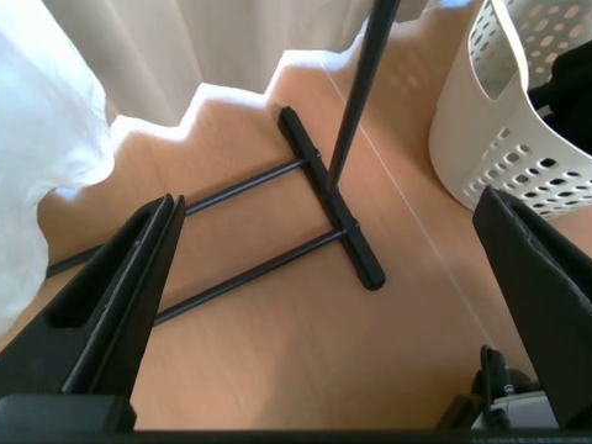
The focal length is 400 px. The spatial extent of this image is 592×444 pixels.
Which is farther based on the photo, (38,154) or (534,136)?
(534,136)

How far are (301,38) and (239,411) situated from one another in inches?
28.59

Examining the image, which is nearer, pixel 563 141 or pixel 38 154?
pixel 38 154

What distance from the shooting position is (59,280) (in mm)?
733

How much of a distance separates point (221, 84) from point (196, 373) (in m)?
0.56

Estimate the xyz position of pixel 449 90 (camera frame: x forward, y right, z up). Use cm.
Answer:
(66.5, 25.9, 22.0)

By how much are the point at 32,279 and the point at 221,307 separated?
37.1cm

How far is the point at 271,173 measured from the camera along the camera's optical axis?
2.603ft

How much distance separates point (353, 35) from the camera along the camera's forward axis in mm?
841

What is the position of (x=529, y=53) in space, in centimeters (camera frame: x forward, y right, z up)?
(77.3, 45.9, 33.0)

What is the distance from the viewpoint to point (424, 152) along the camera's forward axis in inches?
33.03

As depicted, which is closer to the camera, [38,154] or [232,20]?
[38,154]

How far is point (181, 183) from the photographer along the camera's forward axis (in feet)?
2.63

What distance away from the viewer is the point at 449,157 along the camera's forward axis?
0.73 metres

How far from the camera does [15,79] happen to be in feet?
1.02

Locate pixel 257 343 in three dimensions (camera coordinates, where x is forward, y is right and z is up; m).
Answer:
(0.718, -0.066, -0.216)

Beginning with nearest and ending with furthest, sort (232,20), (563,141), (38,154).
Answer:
(38,154) → (563,141) → (232,20)

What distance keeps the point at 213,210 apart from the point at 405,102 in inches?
18.74

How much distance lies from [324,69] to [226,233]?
0.44 m

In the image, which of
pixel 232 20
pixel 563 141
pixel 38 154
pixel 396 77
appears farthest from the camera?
pixel 396 77

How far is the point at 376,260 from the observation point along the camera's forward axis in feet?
2.43

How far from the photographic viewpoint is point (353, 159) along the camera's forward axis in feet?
2.73

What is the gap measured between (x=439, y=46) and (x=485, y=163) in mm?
441
